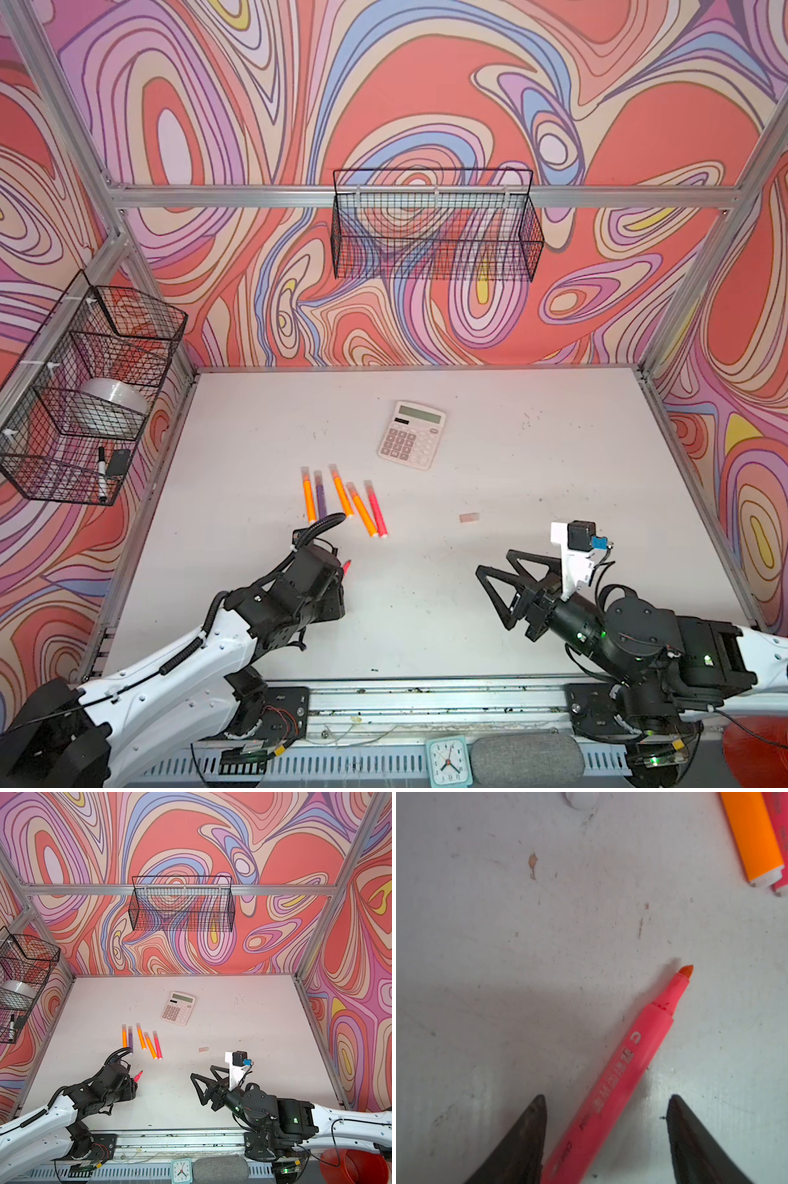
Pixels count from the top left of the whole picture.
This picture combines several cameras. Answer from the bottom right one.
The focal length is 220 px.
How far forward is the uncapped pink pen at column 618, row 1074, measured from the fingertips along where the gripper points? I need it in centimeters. 0.7
